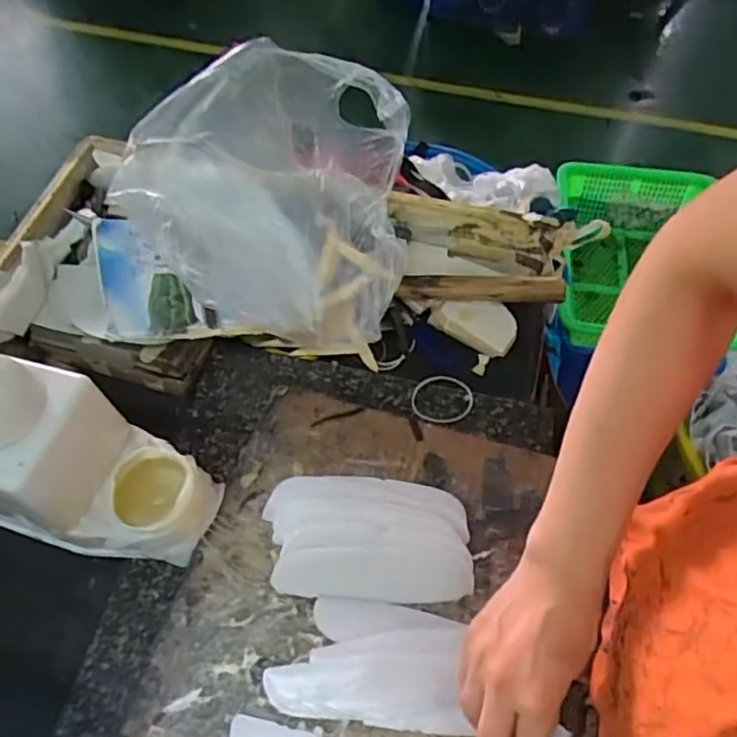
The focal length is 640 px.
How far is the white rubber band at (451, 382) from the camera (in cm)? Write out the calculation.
Opposite edges: (410, 400), (474, 400)
Real size ≈ 6.3 cm
Apparent size = 474 - 410 = 64 px
Distance = focal length · real size / apparent size = 640 · 6.3 / 64 = 63.0 cm
